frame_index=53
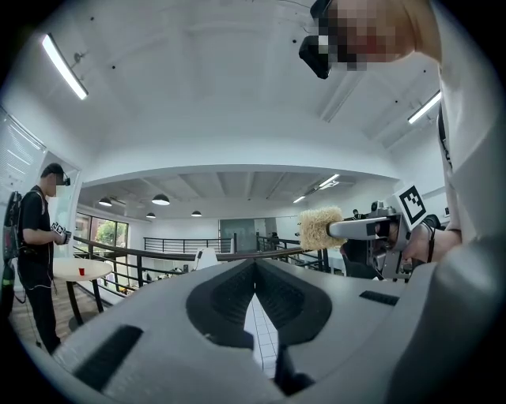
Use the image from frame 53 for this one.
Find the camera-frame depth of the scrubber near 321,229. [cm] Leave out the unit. 18
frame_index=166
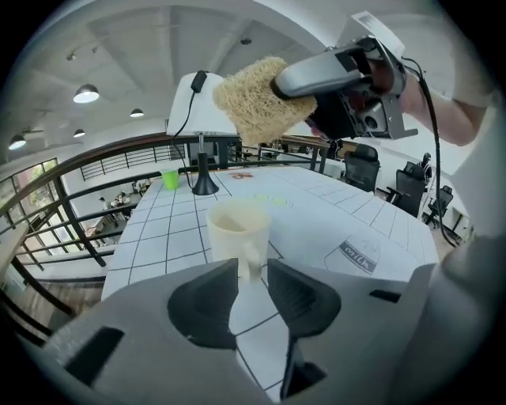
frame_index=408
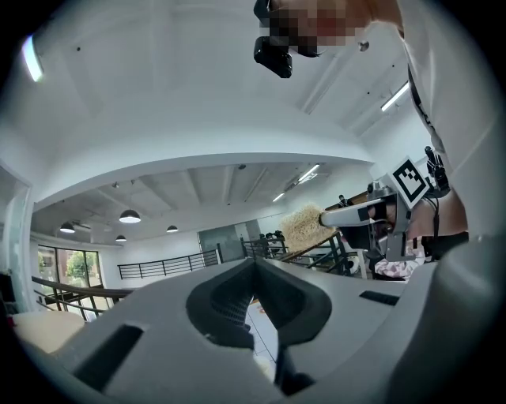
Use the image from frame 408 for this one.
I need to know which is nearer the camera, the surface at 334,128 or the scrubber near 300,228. scrubber near 300,228
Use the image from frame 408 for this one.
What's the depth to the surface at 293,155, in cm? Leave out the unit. 162
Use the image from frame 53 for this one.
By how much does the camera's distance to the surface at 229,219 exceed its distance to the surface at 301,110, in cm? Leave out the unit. 440
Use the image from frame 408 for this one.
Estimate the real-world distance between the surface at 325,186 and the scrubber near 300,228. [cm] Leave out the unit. 593
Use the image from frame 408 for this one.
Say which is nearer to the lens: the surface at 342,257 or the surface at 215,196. surface at 342,257
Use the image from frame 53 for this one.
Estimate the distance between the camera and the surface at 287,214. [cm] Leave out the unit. 656
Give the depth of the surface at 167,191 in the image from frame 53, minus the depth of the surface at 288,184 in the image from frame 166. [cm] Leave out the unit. 435
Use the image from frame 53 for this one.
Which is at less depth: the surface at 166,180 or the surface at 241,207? surface at 166,180
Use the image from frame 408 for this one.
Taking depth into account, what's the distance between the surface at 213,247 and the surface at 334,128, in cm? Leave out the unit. 668
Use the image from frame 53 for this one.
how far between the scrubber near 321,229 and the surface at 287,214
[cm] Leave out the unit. 669
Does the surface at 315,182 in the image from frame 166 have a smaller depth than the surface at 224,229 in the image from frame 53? Yep
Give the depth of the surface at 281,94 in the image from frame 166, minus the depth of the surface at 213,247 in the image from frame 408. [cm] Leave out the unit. -552
